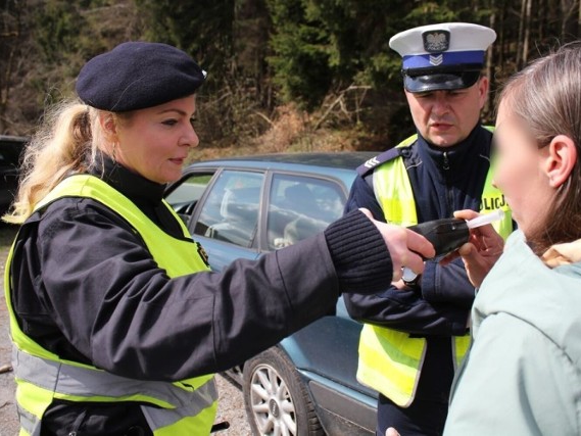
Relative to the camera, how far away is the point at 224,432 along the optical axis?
3.43 metres

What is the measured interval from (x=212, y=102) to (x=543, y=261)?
19129 millimetres

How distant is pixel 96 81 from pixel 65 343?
65cm

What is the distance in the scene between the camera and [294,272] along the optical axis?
1.00m

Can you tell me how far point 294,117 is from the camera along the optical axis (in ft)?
56.7

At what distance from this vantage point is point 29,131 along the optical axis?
2.45 meters

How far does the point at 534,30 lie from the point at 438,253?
14.5 metres

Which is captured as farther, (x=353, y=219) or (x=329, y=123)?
(x=329, y=123)

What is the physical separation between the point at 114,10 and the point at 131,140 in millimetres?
21802

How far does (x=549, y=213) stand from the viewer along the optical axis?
3.27 ft

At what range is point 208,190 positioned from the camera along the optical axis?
406 cm

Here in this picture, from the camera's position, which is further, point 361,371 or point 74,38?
point 74,38

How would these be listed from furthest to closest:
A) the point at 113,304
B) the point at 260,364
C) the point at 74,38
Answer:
the point at 74,38 → the point at 260,364 → the point at 113,304

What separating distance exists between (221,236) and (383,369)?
6.66 ft

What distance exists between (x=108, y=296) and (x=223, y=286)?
0.22m

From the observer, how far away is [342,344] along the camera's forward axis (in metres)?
2.75

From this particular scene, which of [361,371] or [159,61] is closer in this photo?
[159,61]

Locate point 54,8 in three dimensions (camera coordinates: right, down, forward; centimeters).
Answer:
(-985, -874, 2236)

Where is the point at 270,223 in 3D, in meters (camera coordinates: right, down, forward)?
(-0.13, 0.03, 3.39)

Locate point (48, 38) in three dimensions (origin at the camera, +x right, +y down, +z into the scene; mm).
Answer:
(-10083, -7489, 22310)

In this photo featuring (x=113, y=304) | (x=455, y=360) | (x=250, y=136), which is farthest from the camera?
(x=250, y=136)

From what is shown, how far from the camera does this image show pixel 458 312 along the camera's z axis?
1.82 meters

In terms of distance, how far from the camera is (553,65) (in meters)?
1.00
